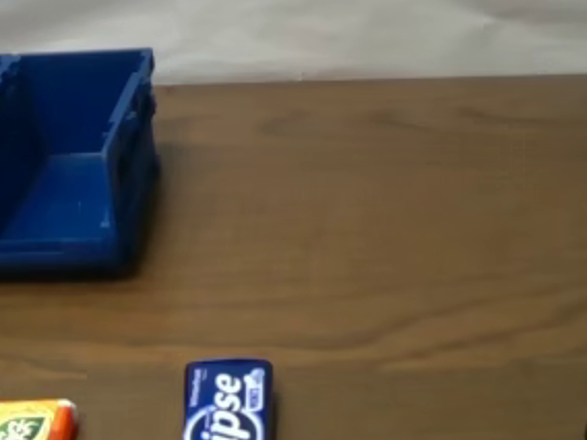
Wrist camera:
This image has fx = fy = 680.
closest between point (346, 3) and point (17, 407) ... point (17, 407)
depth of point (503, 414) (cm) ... 30.5
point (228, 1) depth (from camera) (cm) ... 55.5
